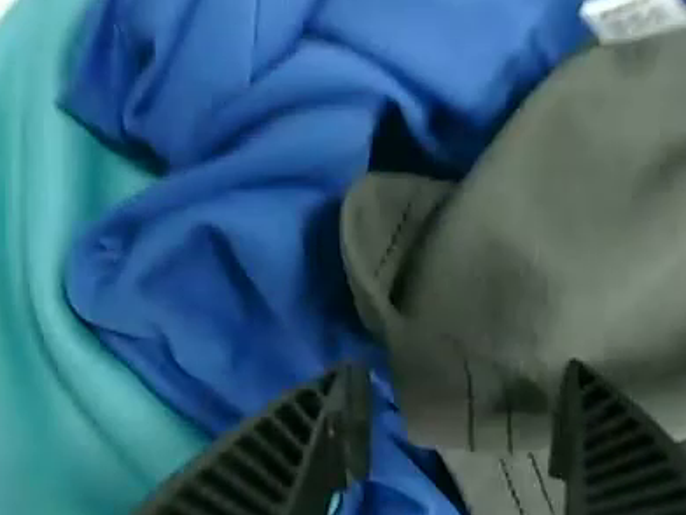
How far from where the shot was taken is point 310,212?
0.528 ft

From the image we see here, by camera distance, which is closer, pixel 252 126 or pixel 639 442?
pixel 639 442

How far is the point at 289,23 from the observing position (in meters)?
0.156

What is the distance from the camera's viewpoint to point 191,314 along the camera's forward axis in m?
0.170

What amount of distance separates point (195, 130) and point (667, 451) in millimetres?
111

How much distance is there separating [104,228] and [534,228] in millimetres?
91

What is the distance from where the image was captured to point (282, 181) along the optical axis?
16.2cm

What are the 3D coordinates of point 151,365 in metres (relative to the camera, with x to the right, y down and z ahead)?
(-0.042, 0.024, 0.178)

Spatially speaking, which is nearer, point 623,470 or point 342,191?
point 623,470

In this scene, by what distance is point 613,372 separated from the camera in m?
0.139

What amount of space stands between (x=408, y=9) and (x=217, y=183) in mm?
51

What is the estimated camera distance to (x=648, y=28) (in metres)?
0.150

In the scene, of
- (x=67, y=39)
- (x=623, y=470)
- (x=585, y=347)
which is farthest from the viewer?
(x=67, y=39)

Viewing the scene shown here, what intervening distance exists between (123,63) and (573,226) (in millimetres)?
104

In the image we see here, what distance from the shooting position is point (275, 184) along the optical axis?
0.163 m

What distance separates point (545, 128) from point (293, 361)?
2.74 inches

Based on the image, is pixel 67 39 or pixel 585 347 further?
pixel 67 39

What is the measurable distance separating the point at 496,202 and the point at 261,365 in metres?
0.061

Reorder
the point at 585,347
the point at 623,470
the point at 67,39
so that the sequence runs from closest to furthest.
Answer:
the point at 623,470 → the point at 585,347 → the point at 67,39

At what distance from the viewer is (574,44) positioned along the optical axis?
0.156m

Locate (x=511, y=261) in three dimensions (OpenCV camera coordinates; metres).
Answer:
(0.031, 0.001, 0.142)

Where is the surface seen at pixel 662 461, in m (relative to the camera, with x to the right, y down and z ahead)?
(0.041, 0.026, 0.098)

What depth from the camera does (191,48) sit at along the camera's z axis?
16.2 cm
